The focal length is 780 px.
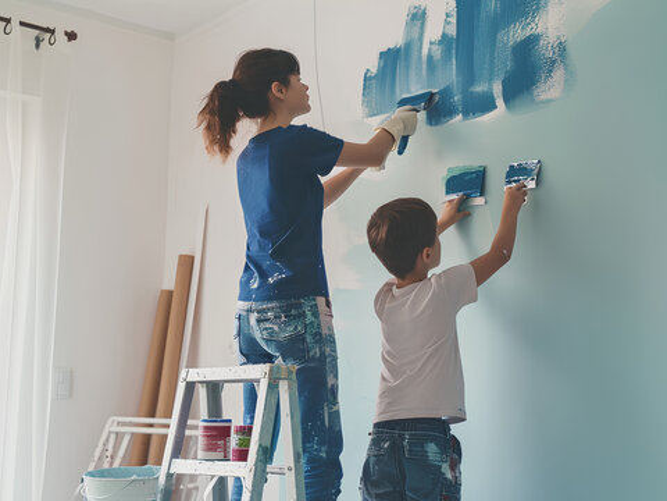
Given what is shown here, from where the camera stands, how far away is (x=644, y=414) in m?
1.60

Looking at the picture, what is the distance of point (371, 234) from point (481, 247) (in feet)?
1.05

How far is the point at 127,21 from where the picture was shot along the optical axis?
10.8 feet

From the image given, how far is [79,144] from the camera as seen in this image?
3.17 m

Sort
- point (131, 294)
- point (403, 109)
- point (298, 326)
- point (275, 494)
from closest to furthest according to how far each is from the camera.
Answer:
point (298, 326) → point (403, 109) → point (275, 494) → point (131, 294)

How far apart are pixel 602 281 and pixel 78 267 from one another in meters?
2.12

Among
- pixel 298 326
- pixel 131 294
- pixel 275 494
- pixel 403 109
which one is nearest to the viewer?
pixel 298 326

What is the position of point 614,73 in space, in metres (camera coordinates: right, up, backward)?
(0.63, 0.39, -1.73)

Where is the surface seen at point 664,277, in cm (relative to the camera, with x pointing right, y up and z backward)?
(68, -6, -159)

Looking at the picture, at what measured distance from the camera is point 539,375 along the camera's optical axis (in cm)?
181

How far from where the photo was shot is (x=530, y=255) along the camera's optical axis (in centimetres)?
187

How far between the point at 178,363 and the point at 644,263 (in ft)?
6.58

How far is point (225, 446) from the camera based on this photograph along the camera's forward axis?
1.77 m

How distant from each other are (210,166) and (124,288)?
0.62 meters

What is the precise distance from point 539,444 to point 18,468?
1913mm

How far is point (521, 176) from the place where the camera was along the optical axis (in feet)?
6.22

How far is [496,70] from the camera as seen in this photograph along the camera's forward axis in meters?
1.99

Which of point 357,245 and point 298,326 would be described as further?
point 357,245

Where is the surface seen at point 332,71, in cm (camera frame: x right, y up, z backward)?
(0, 58, -257)

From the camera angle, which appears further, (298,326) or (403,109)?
(403,109)

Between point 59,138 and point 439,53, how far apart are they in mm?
1607

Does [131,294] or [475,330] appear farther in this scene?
[131,294]

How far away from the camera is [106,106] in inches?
128
